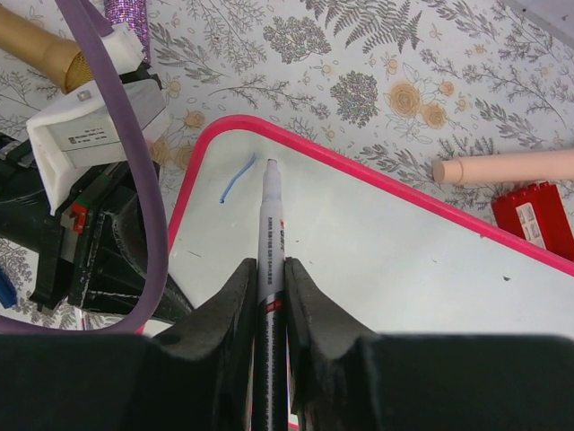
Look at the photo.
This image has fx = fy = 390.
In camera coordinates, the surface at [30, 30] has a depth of 0.328 m.
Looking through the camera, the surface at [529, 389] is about 0.032 m away.
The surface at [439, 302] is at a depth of 0.242 m.
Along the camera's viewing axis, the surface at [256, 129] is 0.181 m out.
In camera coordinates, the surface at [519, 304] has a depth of 0.234 m.
